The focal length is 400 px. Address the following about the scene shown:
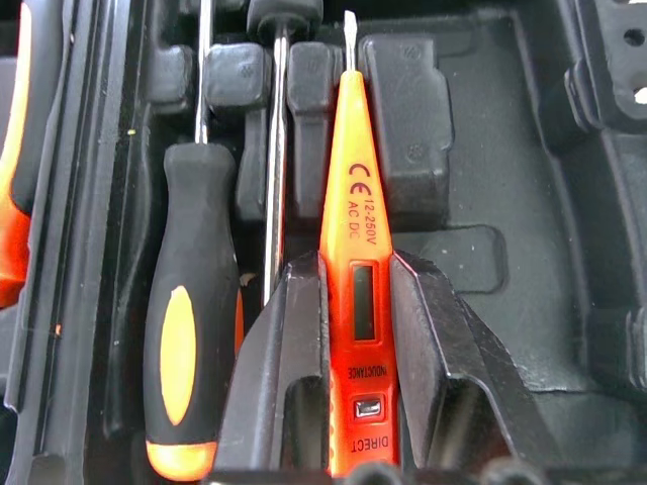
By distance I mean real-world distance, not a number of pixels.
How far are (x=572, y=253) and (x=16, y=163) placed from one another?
15.0 centimetres

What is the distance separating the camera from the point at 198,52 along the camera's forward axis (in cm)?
11.6

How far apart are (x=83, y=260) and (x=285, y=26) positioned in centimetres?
8.3

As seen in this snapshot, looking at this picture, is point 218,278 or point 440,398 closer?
point 440,398

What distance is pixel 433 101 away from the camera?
0.333 ft

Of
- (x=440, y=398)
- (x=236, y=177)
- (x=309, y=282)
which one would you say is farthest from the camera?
(x=236, y=177)

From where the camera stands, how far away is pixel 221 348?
0.307 ft

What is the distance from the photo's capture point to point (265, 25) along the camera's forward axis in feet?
0.38

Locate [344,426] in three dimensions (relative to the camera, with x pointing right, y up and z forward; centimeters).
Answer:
(0.4, -4.0, 8.8)

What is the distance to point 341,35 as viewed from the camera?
4.80 inches

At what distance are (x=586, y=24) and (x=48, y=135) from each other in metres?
0.14

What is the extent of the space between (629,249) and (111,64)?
0.14 metres

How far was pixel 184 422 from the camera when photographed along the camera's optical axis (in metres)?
0.09

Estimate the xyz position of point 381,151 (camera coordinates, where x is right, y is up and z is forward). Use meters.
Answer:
(0.014, 0.023, 0.100)

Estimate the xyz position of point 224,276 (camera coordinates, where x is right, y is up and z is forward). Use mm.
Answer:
(-24, -8, 98)

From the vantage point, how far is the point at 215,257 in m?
0.10

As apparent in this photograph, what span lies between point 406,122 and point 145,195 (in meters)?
0.07

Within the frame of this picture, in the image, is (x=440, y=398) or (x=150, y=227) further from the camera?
(x=150, y=227)

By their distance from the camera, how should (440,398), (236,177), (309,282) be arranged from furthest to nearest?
(236,177) > (309,282) > (440,398)

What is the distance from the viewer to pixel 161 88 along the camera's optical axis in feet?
0.36

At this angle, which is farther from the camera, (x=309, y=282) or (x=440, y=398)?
(x=309, y=282)

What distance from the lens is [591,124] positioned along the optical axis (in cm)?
10.0
